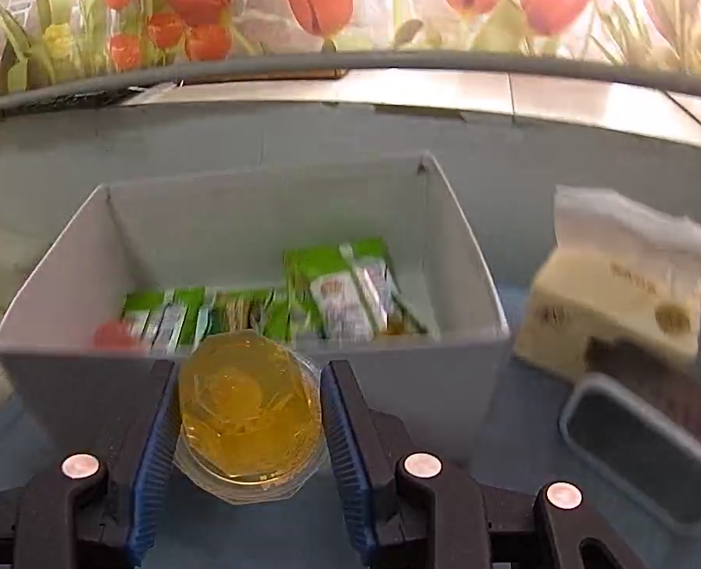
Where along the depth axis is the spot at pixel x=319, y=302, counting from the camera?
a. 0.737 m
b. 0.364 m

b.

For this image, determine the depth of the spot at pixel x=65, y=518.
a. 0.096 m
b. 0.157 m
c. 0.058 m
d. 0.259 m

c.

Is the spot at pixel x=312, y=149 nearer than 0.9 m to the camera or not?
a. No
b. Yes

b.

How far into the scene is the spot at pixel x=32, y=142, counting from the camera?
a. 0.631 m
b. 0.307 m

a.

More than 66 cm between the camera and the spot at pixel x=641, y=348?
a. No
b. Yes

a.

